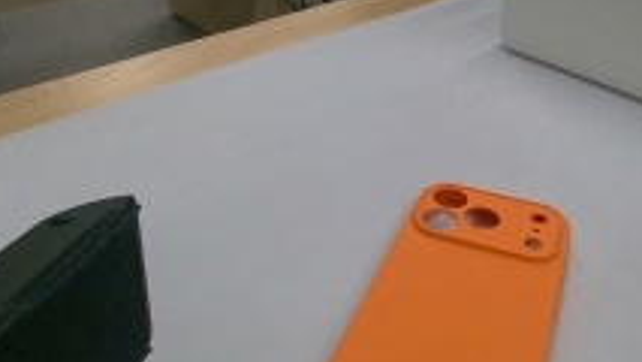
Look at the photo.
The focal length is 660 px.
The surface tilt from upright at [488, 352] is 90°.
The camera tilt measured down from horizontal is 34°.
